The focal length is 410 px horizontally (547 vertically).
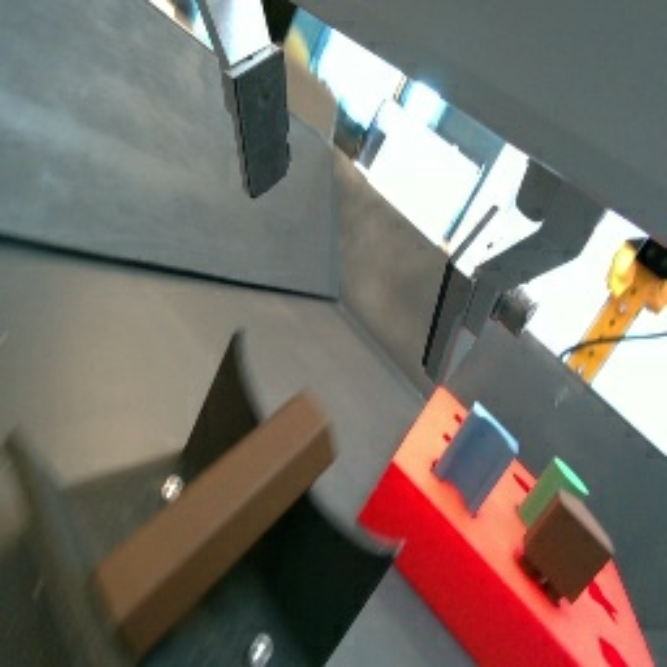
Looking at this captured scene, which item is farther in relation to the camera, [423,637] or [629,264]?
[629,264]

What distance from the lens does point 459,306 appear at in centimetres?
11.4

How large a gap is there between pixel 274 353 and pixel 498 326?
32.5 cm

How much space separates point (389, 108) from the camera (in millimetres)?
1882

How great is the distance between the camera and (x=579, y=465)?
50.2cm

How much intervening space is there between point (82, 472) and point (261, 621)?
0.105 m

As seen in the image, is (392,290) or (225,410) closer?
(225,410)

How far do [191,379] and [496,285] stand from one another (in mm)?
248

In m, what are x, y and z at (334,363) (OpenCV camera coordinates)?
(0.010, 0.027, 0.487)

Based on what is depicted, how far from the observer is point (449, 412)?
44.2cm

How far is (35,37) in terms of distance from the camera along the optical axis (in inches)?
12.03

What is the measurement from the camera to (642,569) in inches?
18.24

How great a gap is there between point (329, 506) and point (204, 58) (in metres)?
0.420

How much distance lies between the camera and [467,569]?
0.277m

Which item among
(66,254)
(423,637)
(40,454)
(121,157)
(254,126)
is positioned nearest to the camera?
(254,126)

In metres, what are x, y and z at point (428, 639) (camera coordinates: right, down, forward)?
(0.068, 0.152, 0.266)

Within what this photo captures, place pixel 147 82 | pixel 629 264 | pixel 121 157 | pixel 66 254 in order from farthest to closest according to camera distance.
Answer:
pixel 629 264, pixel 147 82, pixel 121 157, pixel 66 254

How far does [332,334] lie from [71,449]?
1.214ft

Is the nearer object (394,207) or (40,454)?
(40,454)

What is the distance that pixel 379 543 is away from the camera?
0.598 ft

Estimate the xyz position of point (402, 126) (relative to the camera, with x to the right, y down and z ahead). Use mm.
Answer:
(346, -705, 1837)

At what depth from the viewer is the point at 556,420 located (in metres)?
0.520

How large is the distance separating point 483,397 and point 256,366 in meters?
0.338
